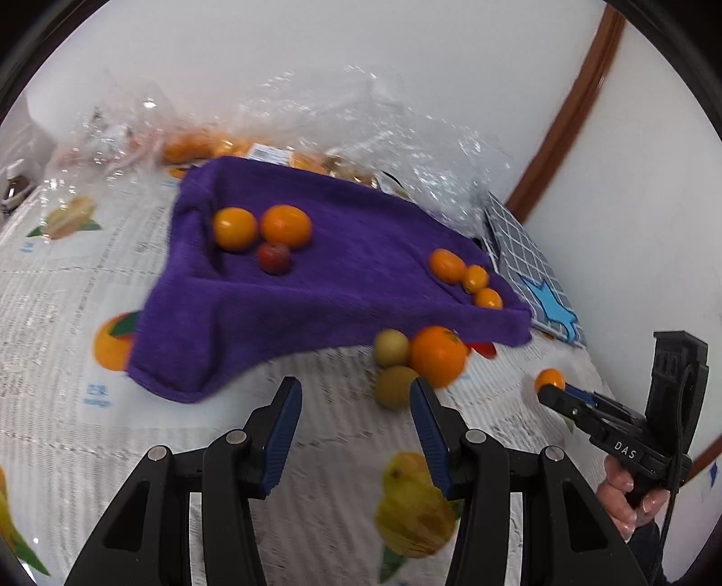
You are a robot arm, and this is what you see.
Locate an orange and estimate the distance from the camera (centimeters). (549, 379), 19.7 cm
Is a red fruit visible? Yes.
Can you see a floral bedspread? No.
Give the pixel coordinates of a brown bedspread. I'd need a view that shows the brown bedspread, and this one doesn't.
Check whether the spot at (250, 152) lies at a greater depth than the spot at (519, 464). Yes.
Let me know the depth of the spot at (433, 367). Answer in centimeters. About 17.0 cm.
